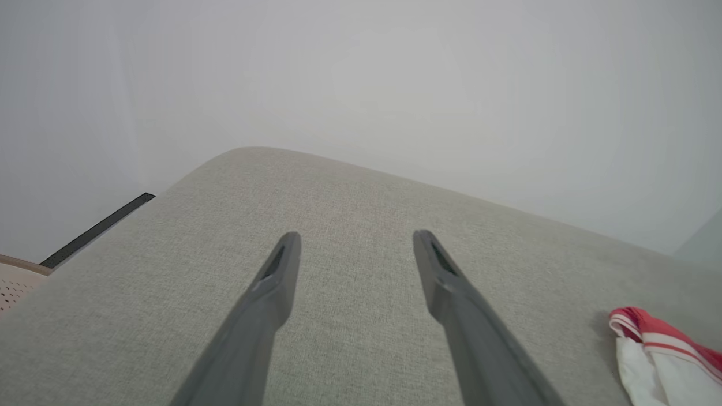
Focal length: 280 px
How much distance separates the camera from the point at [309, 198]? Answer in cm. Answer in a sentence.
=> The point at [309, 198] has a depth from the camera of 36.0 centimeters.
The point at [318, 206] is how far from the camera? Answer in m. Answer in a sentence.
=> The point at [318, 206] appears at a camera distance of 0.346 meters.
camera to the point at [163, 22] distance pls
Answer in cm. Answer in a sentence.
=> The z-distance from the camera to the point at [163, 22] is 53.1 centimeters.
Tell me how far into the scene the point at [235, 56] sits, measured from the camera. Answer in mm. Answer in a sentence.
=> Along the camera's viewing axis, the point at [235, 56] is 550 millimeters out.
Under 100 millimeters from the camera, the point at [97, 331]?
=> No.
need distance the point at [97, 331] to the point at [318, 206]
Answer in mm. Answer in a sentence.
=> The estimated distance from the point at [318, 206] to the point at [97, 331] is 225 millimeters.
